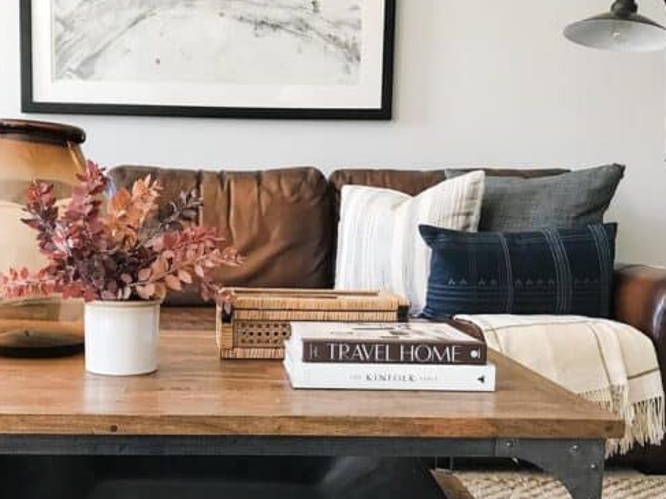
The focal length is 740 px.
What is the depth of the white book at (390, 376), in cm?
93.3
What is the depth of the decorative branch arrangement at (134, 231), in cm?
95.7
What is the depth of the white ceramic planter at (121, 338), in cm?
98.7
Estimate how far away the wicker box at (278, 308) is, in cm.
112.4
